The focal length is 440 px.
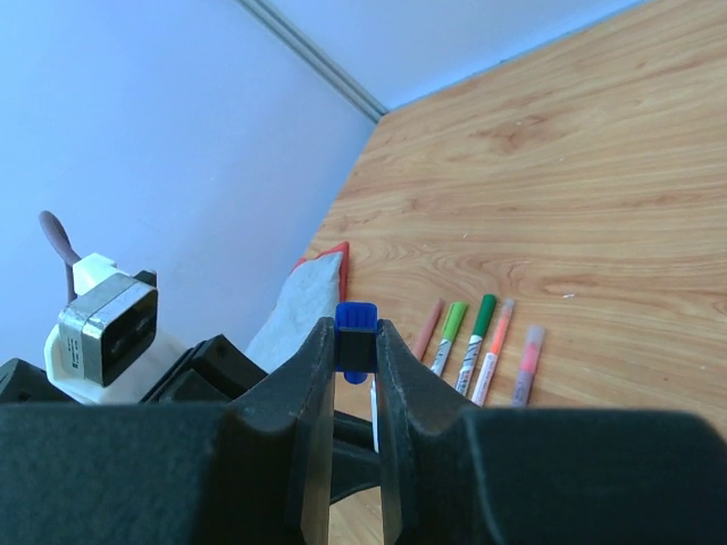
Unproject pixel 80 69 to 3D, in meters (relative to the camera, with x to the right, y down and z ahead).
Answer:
(-0.453, -0.323, 0.705)

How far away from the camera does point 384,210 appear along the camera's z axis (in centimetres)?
68.8

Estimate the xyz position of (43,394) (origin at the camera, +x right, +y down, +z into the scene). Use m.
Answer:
(-0.172, 0.068, 0.237)

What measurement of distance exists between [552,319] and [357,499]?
0.24 m

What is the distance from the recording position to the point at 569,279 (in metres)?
0.36

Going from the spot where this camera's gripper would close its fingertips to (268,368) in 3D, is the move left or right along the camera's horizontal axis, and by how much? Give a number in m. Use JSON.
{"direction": "left", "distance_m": 0.120}

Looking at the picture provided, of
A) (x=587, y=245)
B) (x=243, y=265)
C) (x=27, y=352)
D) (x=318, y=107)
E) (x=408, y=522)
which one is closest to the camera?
(x=408, y=522)

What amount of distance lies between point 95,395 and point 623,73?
1.717 feet

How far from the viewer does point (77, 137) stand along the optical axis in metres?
0.71

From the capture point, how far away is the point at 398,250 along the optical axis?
23.44 inches

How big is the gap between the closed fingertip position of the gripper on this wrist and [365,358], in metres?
0.02

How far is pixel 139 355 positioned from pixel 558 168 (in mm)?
405

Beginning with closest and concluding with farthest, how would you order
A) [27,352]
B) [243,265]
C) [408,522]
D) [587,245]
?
1. [408,522]
2. [587,245]
3. [27,352]
4. [243,265]

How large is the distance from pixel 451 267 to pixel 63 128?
25.70 inches

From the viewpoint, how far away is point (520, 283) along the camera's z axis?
400 mm

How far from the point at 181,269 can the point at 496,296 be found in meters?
0.60

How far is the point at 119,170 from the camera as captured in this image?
0.74 m

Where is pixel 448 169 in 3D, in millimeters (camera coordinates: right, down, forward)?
(120, -137, 605)

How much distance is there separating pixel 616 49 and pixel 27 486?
585 mm

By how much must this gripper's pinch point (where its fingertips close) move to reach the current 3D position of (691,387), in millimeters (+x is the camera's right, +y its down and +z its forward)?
(201, 50, 108)

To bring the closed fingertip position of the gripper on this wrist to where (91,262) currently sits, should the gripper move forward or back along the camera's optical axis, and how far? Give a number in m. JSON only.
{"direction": "forward", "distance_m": 0.087}

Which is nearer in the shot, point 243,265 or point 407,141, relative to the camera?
point 407,141

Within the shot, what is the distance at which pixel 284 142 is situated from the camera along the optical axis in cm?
88.0

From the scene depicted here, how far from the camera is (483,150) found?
1.846 ft

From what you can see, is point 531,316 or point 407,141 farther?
point 407,141

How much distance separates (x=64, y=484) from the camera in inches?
1.17
